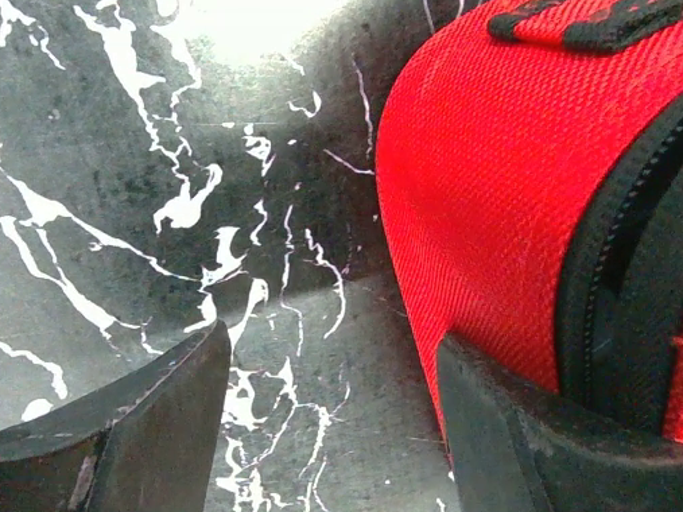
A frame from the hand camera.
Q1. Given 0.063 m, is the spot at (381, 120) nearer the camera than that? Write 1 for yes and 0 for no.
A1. 0

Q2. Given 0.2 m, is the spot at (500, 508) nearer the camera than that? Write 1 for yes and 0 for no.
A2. 1

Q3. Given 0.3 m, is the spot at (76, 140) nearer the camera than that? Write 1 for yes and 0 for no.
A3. 1

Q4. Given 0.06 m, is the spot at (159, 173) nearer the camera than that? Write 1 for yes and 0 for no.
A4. 0

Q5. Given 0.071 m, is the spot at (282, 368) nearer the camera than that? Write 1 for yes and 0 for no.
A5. 0

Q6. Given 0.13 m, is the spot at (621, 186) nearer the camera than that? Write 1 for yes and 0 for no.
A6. 1

